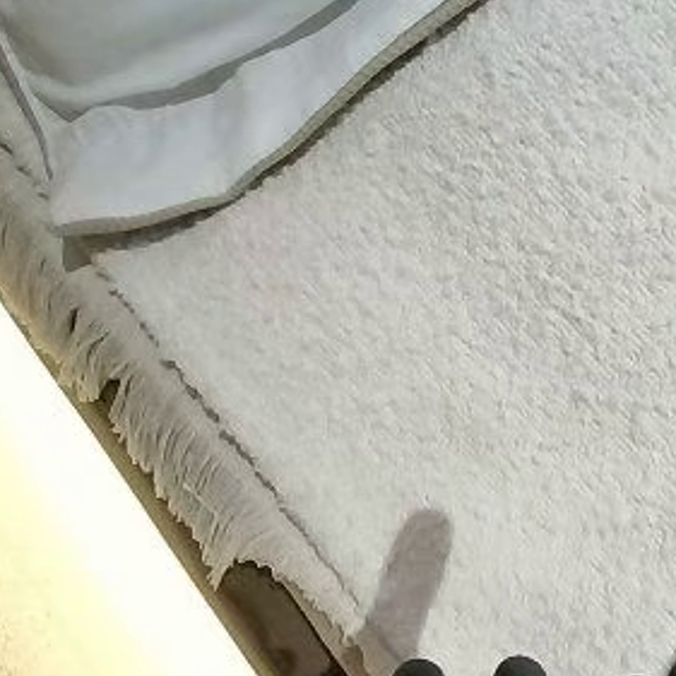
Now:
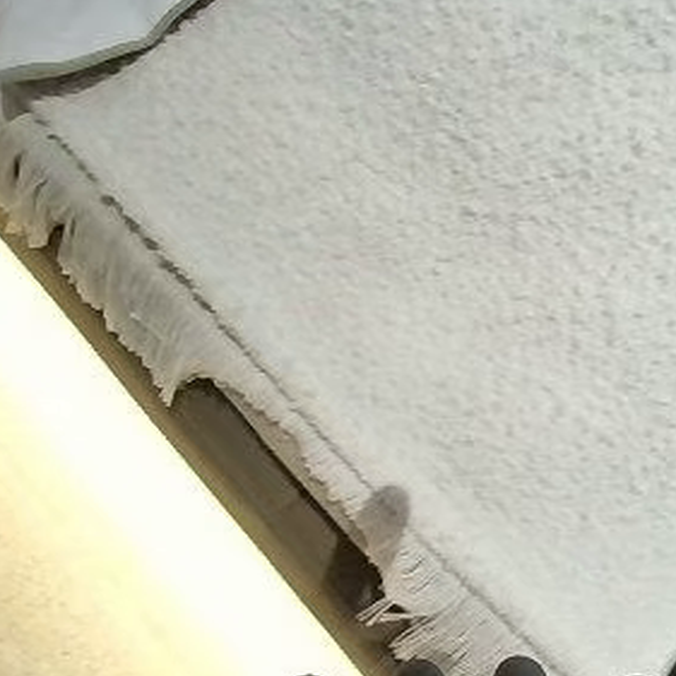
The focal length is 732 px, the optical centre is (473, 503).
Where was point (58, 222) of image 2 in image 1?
[113, 379]
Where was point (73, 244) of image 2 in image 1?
[127, 403]
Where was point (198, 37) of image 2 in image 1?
[282, 194]
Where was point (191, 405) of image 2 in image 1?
[240, 584]
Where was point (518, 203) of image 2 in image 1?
[636, 393]
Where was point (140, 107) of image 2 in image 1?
[213, 265]
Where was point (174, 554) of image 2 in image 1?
out of view
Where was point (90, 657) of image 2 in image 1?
out of view
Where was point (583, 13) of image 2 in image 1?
out of view
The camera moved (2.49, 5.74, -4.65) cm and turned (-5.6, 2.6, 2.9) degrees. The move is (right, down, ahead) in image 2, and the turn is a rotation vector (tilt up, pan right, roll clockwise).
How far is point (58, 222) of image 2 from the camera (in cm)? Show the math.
Same point in image 1: (113, 379)
Lens distortion: small
Corrected for the turn = (113, 379) rotated by (5.6, -2.6, -2.9) degrees = (55, 320)
Shift in y = 320 - 222 = 98 px
Pixels from centre = 320 - 503 = -183 px
Depth = (focal length * move down - pixels from centre * move ahead) / shift = (732 * 5.74 - (-183) * (-4.65)) / 98 = (4201.68 - 850.95) / 98 = 3350.73 / 98 = 34.2 cm
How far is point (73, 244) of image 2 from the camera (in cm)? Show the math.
Same point in image 1: (127, 403)
Lens distortion: small
Corrected for the turn = (127, 403) rotated by (5.6, -2.6, -2.9) degrees = (72, 345)
Shift in y = 345 - 244 = 101 px
Pixels from centre = 345 - 503 = -158 px
Depth = (focal length * move down - pixels from centre * move ahead) / shift = (732 * 5.74 - (-158) * (-4.65)) / 101 = (4201.68 - 734.7) / 101 = 3466.98 / 101 = 34.3 cm
